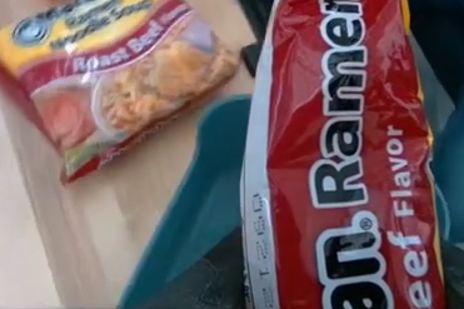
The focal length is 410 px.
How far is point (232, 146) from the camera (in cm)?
25.3
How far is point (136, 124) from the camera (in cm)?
24.6
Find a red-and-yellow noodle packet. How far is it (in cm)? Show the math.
Position in the image: (105, 63)
Opposite edges: (25, 113), (185, 2)
Span in pixels = √((185 − 25)² + (113 − 2)²) = 195 px
Real span ≈ 12.2 cm
Depth = focal length × real span ÷ span in pixels = 410 × 12.2 ÷ 195 = 25.7 cm
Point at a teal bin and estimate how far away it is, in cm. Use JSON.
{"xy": [200, 219], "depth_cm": 26.2}
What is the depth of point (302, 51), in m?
0.061
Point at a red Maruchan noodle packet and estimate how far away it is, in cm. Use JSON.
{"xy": [344, 277], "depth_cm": 5.2}
